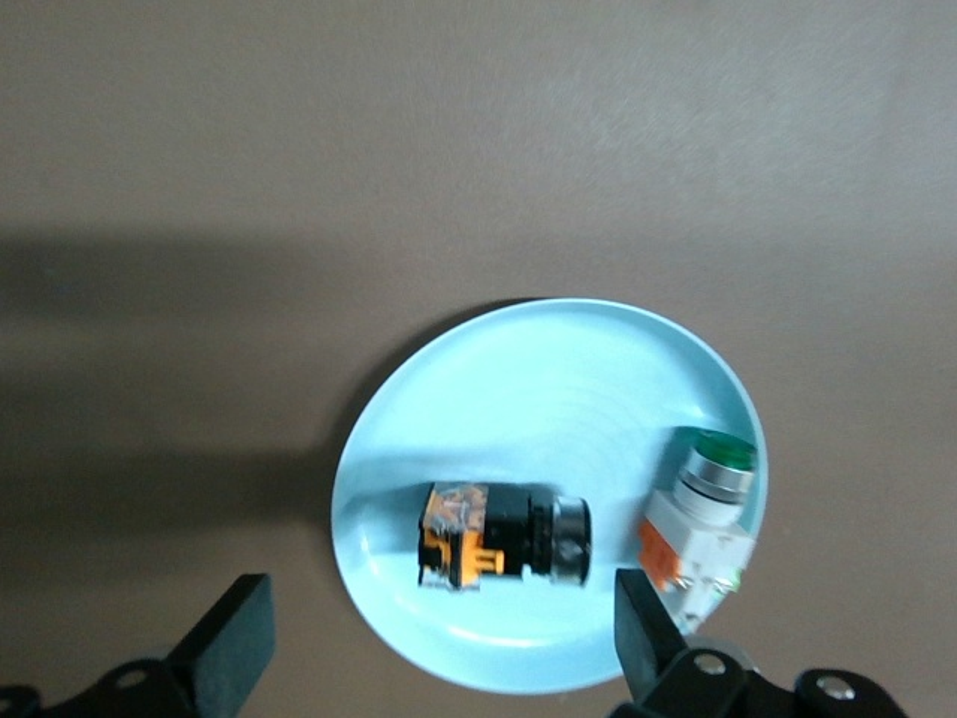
Which direction and how far sideways to align the fingertips with the switch at pixel (705, 516)? -> 10 centimetres to the right.
Give the up/down error between the gripper's forward axis and the plate at pixel (568, 388), measured in the wrist camera view. -> 5 centimetres up.
how far sideways is the plate at pixel (568, 388) from the tool tip -> 5 centimetres to the right.
